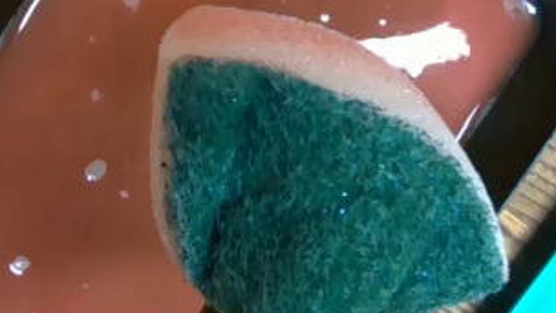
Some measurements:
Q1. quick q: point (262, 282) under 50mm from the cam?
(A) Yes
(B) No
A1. (B)

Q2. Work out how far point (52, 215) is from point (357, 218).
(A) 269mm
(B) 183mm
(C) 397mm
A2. (B)

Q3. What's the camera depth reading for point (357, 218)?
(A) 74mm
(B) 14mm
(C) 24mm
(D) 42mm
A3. (A)

